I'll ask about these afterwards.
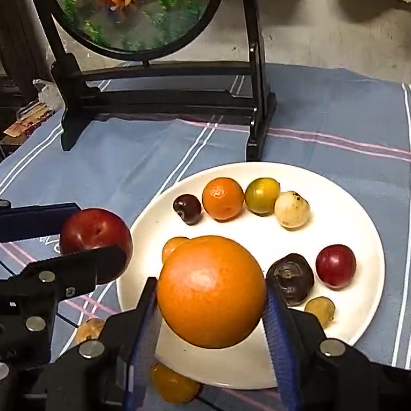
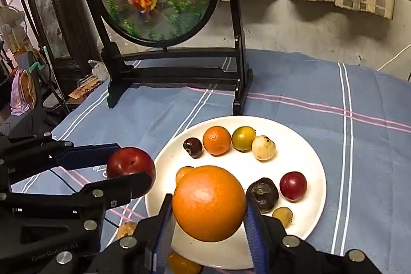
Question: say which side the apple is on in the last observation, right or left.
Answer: Right

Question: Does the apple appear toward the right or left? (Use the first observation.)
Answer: Right

